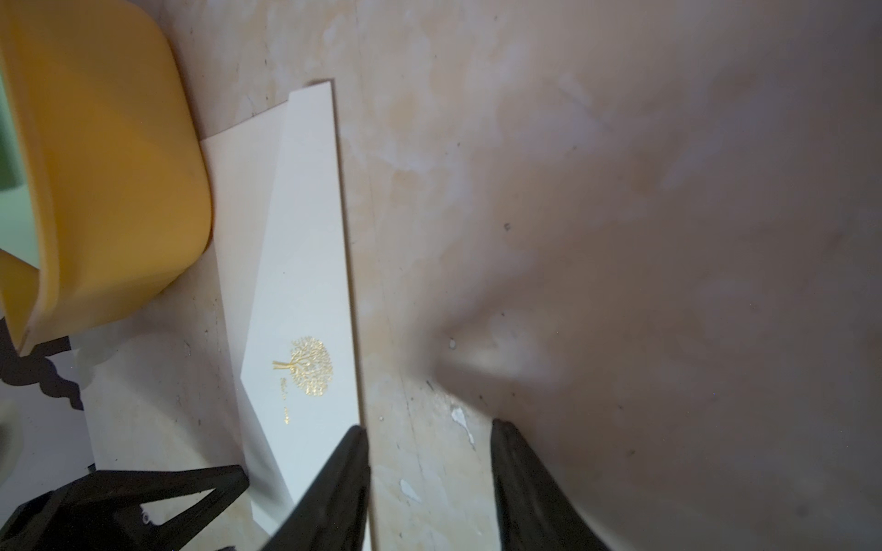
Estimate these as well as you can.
[INFO] the gold tree emblem seen at (310, 368) distance along gripper axis: 4.9 cm
[INFO] L/R offset to the gold tree emblem seen at (310, 368): 5.8 cm to the left
